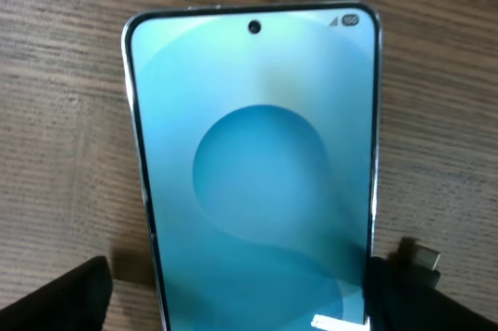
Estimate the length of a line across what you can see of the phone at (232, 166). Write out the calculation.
Physical size ≈ 6.9 cm
Endpoints: (140, 167), (375, 166)
Apparent size = √((375 − 140)² + (167 − 166)²) = 235 px
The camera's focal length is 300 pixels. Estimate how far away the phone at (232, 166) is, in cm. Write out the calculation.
Depth = focal length × physical size / apparent size = 300 × 6.9 / 235 = 8.8 cm
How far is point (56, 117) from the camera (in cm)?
8.9
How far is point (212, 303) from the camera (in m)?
0.10
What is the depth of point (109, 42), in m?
0.09
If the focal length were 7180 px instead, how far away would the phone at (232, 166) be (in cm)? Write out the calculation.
Depth = focal length × physical size / apparent size = 7180 × 6.9 / 235 = 210.8 cm
